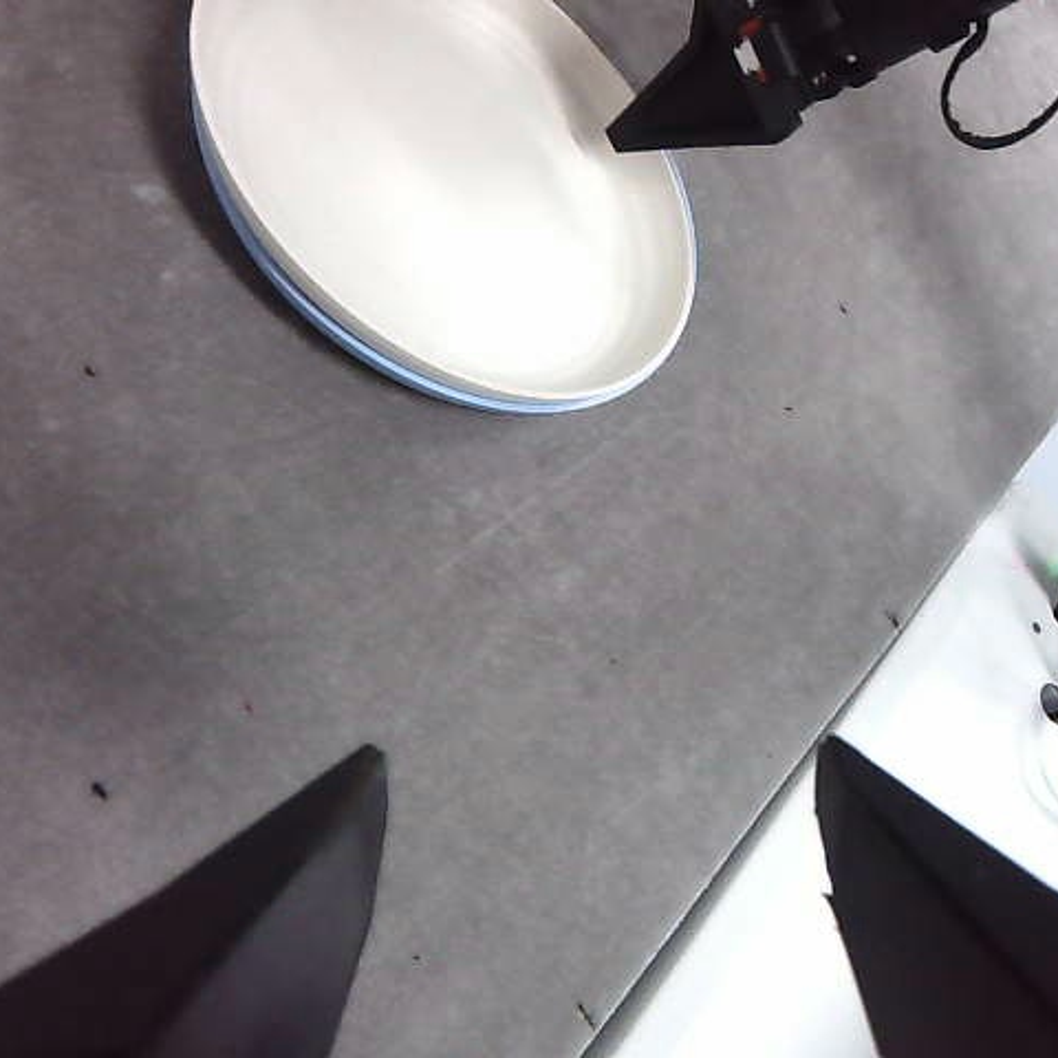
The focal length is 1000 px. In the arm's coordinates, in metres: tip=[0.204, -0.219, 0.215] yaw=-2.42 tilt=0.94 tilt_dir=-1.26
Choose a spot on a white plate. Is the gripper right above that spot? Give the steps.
White plate: pixel (415, 155)
Where the gripper would land: (274, 927)
Gap right in the picture ≈ 0.009 m
Gap up in the picture ≈ 0.276 m
Picture right, in the arm's axes = (cos(yaw), sin(yaw)) = (cos(-2.42), sin(-2.42)) = (-0.751, -0.661)
Picture up, in the arm's axes = (-sin(yaw), cos(yaw)) = (0.661, -0.751)
Move = gap right × picture right + gap up × picture up = 0.009 × (-0.751, -0.661) + 0.276 × (0.661, -0.751) = (0.176, -0.213) m
Target = tip + move = (0.204, -0.219) + (0.176, -0.213) = (0.380, -0.432) m
Distance to move = √(0.176² + (-0.213)²) = 0.276 m
Lined up (within 0.02 m)? 0.276 ≥ 0.02, so no
